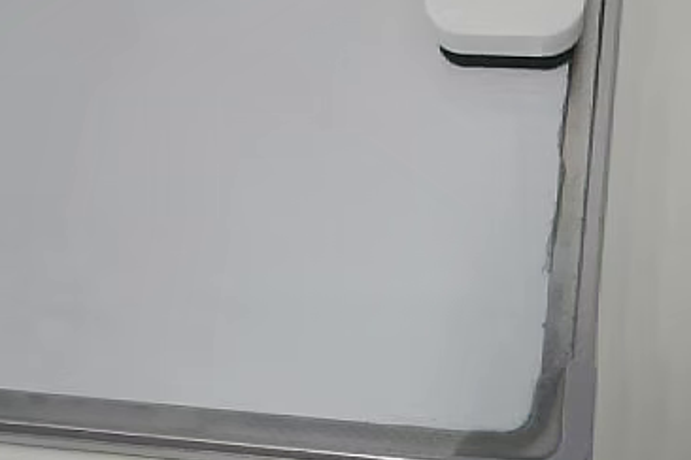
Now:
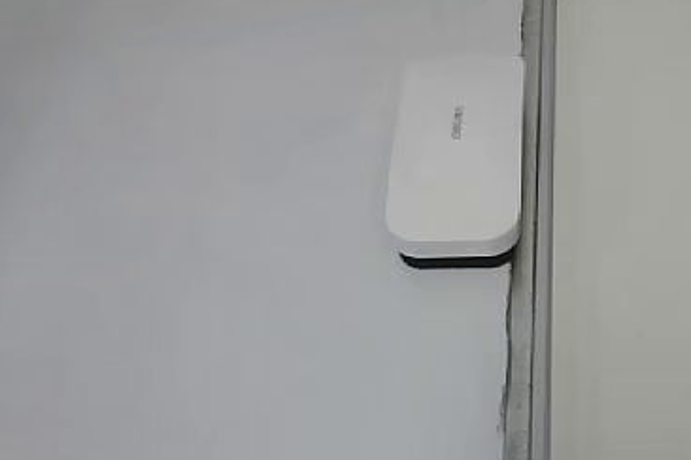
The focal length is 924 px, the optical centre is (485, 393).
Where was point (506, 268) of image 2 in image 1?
[564, 72]
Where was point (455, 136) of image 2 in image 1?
out of view
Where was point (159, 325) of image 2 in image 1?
[164, 120]
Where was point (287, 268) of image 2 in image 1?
[310, 58]
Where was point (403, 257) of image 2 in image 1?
[444, 52]
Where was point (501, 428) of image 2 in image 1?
[547, 269]
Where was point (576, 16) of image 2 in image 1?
out of view
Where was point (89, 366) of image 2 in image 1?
[88, 166]
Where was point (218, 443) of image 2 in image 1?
[232, 266]
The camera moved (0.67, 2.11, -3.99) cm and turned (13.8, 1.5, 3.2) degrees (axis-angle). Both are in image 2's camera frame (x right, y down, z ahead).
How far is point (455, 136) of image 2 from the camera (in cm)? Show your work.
Same point in image 1: out of view, so can't triangulate
Depth ≈ 45.8 cm
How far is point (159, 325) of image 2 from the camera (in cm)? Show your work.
Same point in image 1: (164, 120)
Lens distortion: small
Without the rotation = (164, 120) rotated by (-13.8, -1.5, -3.2) degrees = (141, 367)
Shift in y = 367 − 325 = 42 px
Pixels from centre = 367 − 393 = -26 px
Depth = (focal length × move down − pixels from centre × move ahead) / shift = (924 × 2.11 − (-26) × (-3.99)) / 42 = (1949.64 − 103.74) / 42 = 1845.9 / 42 = 44.0 cm
